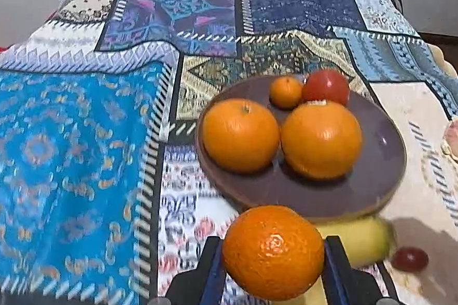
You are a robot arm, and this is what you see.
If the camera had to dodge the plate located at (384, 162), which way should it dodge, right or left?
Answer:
Left
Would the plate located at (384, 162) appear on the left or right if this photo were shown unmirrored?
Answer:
Right
